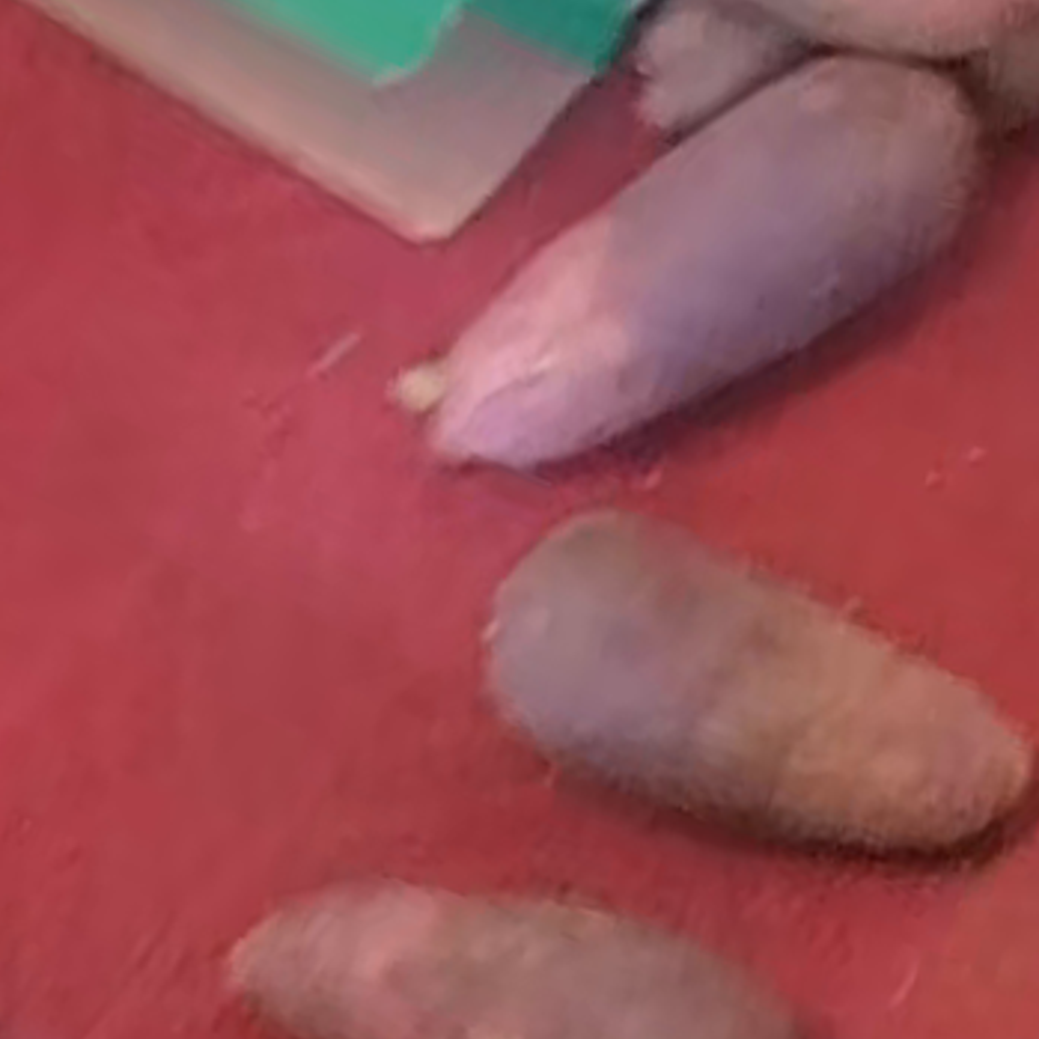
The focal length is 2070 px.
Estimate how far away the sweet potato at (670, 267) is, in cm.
71.6
